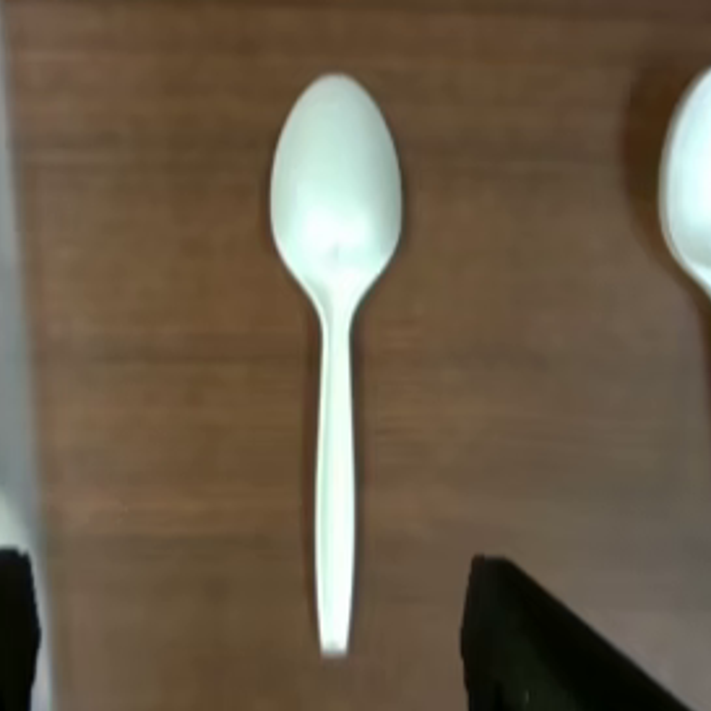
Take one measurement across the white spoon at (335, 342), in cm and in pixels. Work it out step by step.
Real span ≈ 17.0 cm
Endpoints: (335, 76), (335, 655)
Apparent span = 655 - 76 = 579 px
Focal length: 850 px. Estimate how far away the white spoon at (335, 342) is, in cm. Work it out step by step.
Depth = focal length · real span / apparent span = 850 · 17.0 / 579 = 25.0 cm
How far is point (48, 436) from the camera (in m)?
0.246
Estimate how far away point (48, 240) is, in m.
0.240
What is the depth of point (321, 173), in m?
0.235
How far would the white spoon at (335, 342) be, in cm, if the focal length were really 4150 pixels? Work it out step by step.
Depth = focal length · real span / apparent span = 4150 · 17.0 / 579 = 121.8 cm
